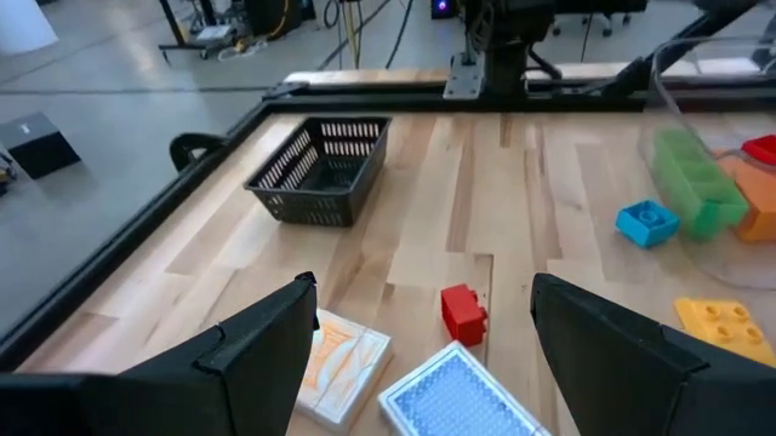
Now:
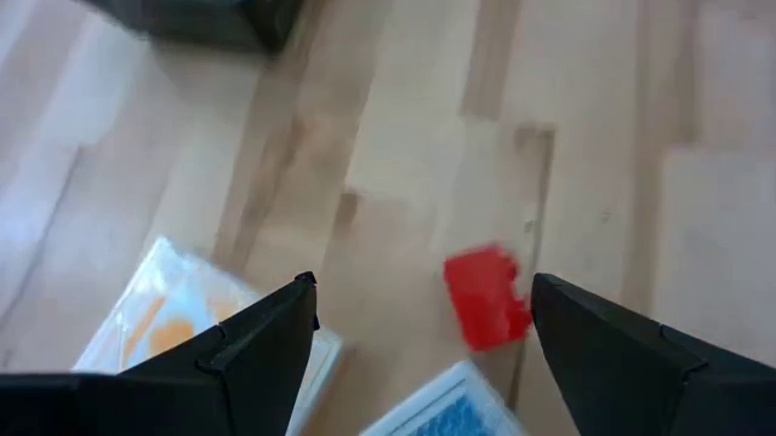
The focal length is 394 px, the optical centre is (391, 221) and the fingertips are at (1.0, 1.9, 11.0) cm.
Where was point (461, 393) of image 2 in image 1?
[454, 353]
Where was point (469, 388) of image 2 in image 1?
[459, 351]
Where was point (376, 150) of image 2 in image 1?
[403, 265]
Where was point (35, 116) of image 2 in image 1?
[211, 257]
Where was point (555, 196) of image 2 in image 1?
[496, 282]
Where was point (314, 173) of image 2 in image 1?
[370, 276]
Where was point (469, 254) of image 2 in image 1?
[453, 289]
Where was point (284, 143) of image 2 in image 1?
[354, 263]
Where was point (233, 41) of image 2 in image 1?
[329, 220]
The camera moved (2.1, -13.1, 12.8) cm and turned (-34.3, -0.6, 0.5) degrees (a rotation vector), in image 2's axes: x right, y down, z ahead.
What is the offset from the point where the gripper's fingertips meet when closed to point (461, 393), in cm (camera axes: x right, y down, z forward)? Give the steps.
Same point in image 1: (454, 353)
Lens distortion: small
Without the rotation = (454, 353) rotated by (34.3, 0.6, -0.5) degrees = (458, 109)
Shift in y = 109 - 393 = -284 px
Pixels from centre = 109 - 221 = -112 px
Depth = (focal length * move down - pixels from centre * move ahead) / shift = (394 * (-13.1) - (-112) * 12.8) / (-284) = (-5161.4 - (-1433.6)) / (-284) = -3727.8 / (-284) = 13.1 cm
Right of the camera = (x - centre x) * depth / focal length = (461 - 391) * 13.1 / 394 = 2.3 cm
Down from the camera = (y - centre y) * depth / focal length = (393 - 221) * 13.1 / 394 = 5.7 cm
Offset = (right, down, depth) - fingertips = (2.3, 5.7, 13.1) - (1.0, 1.9, 11.0) = (1.3, 3.8, 2.1) cm
Would closing now pinch that exact spot? no
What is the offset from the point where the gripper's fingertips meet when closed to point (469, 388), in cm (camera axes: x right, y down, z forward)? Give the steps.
Same point in image 1: (459, 351)
Lens distortion: small
Without the rotation = (459, 351) rotated by (34.3, 0.6, -0.5) degrees = (463, 107)
Shift in y = 107 - 388 = -281 px
Pixels from centre = 107 - 221 = -114 px
Depth = (focal length * move down - pixels from centre * move ahead) / shift = (394 * (-13.1) - (-114) * 12.8) / (-281) = (-5161.4 - (-1459.2)) / (-281) = -3702.2 / (-281) = 13.2 cm
Right of the camera = (x - centre x) * depth / focal length = (469 - 391) * 13.2 / 394 = 2.6 cm
Down from the camera = (y - centre y) * depth / focal length = (388 - 221) * 13.2 / 394 = 5.6 cm
Offset = (right, down, depth) - fingertips = (2.6, 5.6, 13.2) - (1.0, 1.9, 11.0) = (1.6, 3.7, 2.2) cm
Would closing now pinch that exact spot? no
